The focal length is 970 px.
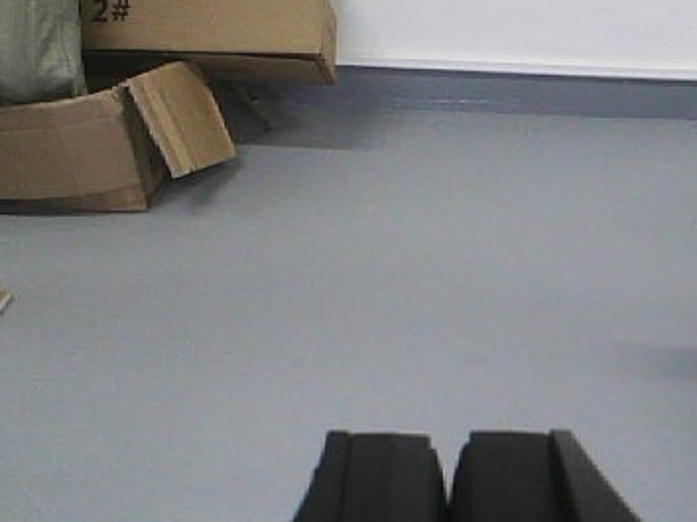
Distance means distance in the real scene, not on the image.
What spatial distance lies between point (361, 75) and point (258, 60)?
0.40 m

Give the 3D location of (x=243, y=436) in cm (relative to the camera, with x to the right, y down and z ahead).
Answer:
(-15.2, 25.7, 146.1)

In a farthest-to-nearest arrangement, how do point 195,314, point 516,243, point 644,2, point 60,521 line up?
point 644,2, point 516,243, point 195,314, point 60,521

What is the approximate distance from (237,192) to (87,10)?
48.6 cm

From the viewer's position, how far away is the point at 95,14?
2105 millimetres

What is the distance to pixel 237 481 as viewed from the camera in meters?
1.39

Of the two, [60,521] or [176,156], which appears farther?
[176,156]

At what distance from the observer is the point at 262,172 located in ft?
7.13

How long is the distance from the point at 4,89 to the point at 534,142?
112.7 cm

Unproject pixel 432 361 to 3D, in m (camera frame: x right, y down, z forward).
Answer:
(0.136, 0.164, 1.587)

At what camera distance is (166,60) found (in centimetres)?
211.1

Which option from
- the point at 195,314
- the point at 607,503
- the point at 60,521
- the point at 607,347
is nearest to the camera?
the point at 607,503

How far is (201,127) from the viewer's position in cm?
208.1

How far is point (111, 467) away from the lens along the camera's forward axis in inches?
55.93

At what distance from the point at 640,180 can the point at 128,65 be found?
3.680ft

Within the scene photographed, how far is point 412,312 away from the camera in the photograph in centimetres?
170.4

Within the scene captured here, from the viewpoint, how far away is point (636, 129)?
7.540 feet

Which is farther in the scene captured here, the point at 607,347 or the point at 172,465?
the point at 607,347

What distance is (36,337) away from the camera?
1.69 m

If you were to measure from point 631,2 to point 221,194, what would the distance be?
102.6 centimetres

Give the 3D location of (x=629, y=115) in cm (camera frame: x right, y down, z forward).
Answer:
(68.9, -35.9, 234.8)

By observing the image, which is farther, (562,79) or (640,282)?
(562,79)

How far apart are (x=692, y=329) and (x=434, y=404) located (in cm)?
48.3
